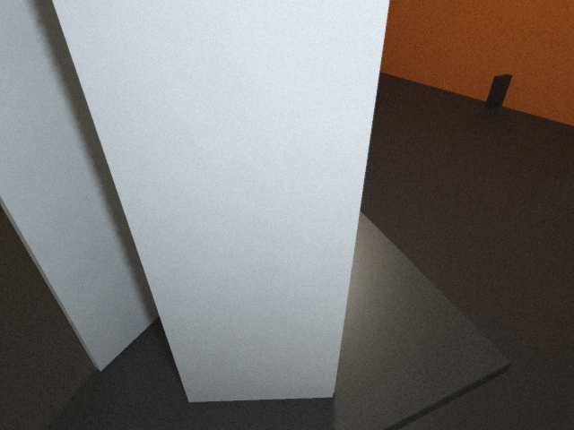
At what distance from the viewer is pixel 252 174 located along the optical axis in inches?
13.28

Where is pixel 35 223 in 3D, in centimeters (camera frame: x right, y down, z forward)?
(-29.5, 1.0, 45.0)

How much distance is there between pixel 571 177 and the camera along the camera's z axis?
220.4 cm

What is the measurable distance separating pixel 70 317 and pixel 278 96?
1.475ft

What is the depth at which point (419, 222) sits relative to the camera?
74.51 inches

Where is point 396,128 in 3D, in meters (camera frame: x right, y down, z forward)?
(0.781, -0.615, 2.722)

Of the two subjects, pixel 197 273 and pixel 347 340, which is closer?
pixel 197 273

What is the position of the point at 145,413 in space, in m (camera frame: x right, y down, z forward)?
(-0.211, 0.297, 0.573)

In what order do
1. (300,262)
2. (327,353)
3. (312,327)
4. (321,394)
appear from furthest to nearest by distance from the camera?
(321,394) → (327,353) → (312,327) → (300,262)

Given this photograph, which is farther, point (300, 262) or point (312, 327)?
point (312, 327)

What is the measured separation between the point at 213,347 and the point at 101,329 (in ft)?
0.70

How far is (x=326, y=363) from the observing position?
53.0cm

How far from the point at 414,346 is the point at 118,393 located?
1.604 feet

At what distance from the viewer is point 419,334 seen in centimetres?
67.8

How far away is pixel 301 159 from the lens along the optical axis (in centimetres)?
33.0

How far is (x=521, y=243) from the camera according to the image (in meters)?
1.77

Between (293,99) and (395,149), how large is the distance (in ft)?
7.62

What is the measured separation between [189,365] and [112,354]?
193mm

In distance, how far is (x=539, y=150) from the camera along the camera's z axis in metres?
2.46

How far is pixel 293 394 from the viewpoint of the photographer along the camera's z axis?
0.58m

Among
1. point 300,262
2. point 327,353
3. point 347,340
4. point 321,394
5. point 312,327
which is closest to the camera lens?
point 300,262

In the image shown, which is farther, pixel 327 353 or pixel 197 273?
pixel 327 353

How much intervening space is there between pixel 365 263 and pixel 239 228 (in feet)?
1.63
